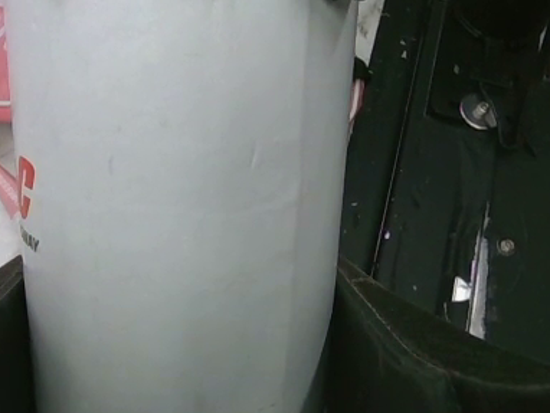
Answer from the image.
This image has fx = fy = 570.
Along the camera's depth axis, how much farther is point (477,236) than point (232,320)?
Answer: The depth gap between point (232,320) and the farther point (477,236) is 29.1 cm.
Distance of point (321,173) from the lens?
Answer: The depth of point (321,173) is 9.5 cm.
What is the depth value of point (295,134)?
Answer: Point (295,134) sits 8.8 cm from the camera.
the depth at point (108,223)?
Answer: The camera sees point (108,223) at a depth of 8.5 cm.
